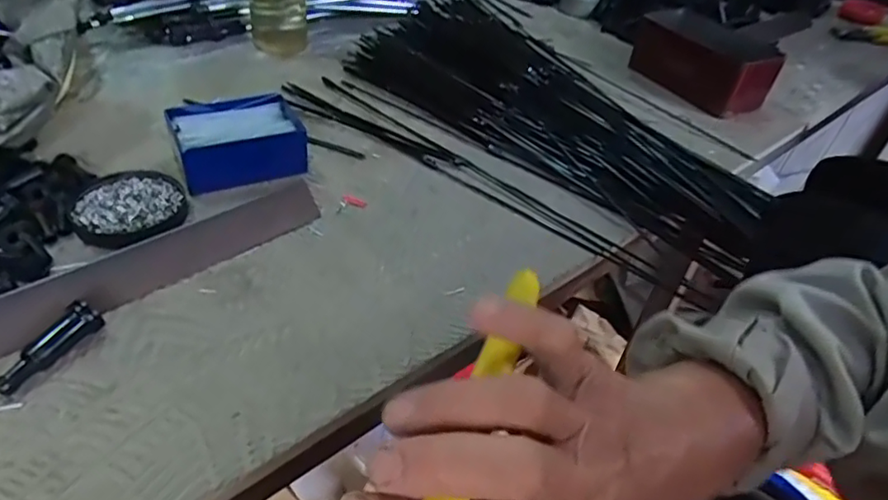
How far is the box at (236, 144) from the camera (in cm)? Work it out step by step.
Endpoints: (176, 153), (305, 127)
True size: about 12.4 cm
Size in pixels = sqrt((305 - 176)^2 + (153 - 127)^2) = 132 px
Focal length: about 580 px
Distance = focal length * true size / size in pixels = 580 * 12.4 / 132 = 54.5 cm
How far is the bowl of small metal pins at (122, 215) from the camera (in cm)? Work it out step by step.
Endpoints: (72, 228), (182, 186)
True size: about 9.6 cm
Size in pixels = sqrt((182 - 72)^2 + (228 - 186)^2) = 118 px
Distance = focal length * true size / size in pixels = 580 * 9.6 / 118 = 47.2 cm
